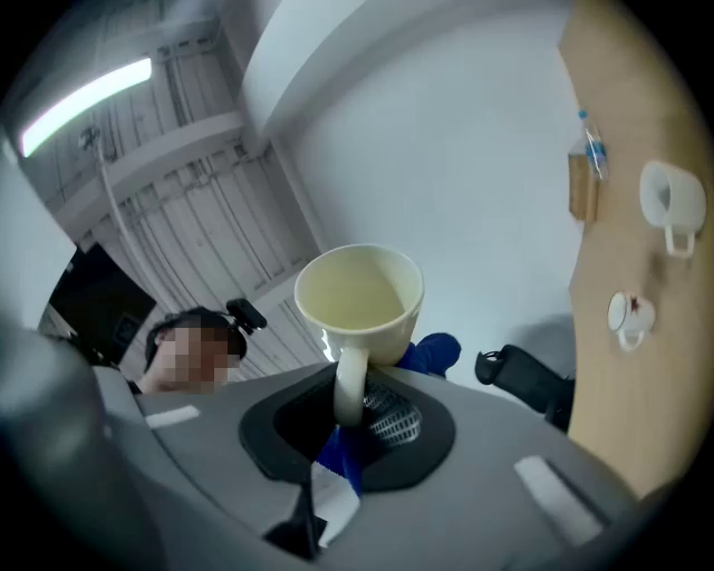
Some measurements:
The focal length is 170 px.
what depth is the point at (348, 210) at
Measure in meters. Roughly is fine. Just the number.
1.22
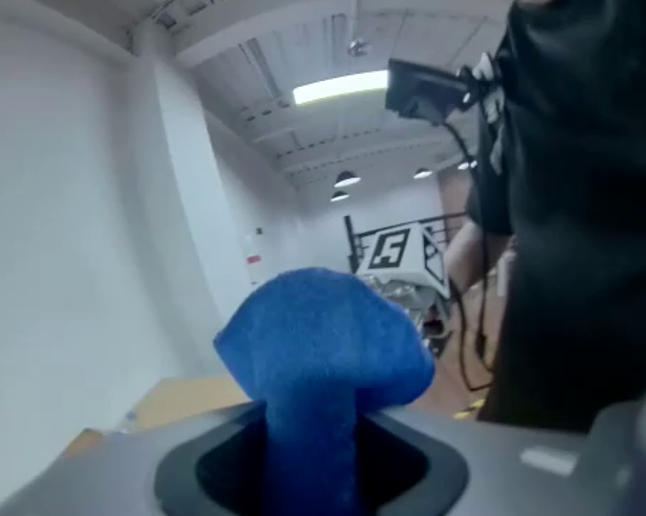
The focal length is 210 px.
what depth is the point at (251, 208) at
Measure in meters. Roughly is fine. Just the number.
2.51
